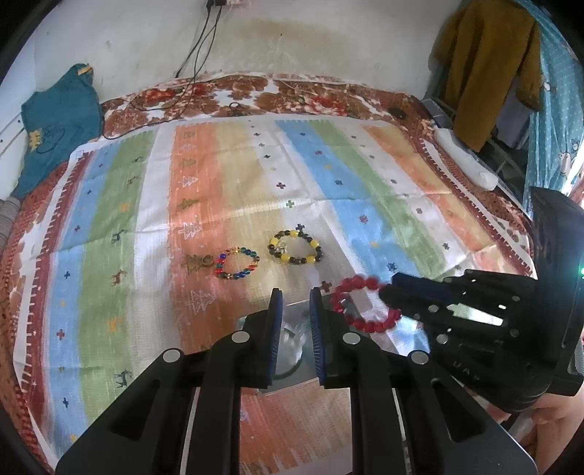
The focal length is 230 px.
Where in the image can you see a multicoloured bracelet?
(236, 264)

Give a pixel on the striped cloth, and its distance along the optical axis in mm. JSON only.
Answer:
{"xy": [364, 190], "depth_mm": 504}

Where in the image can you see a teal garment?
(54, 124)

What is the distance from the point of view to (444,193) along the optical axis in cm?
60.3

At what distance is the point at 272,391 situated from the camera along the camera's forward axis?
0.766 feet

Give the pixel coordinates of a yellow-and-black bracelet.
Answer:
[295, 247]

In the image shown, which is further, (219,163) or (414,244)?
(219,163)

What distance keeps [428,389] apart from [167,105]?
92.5 cm

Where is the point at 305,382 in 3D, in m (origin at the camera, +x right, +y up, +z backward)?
(0.013, -0.180, -0.246)

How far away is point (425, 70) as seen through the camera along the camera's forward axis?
855mm

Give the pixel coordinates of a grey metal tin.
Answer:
[309,358]

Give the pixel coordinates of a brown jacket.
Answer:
(485,62)

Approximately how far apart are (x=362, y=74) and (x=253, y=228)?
3.402 ft

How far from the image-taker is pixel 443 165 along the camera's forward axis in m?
0.736

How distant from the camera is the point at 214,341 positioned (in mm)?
255

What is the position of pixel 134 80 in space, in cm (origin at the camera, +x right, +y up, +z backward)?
(-68.1, 67.9, -57.4)

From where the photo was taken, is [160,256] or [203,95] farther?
[203,95]

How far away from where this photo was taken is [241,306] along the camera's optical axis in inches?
11.76

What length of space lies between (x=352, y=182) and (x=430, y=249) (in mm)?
242

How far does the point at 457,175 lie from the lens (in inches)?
28.26

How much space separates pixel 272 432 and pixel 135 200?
0.461 meters

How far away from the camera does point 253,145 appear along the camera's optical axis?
0.534 meters

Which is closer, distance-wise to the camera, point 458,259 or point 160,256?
point 160,256
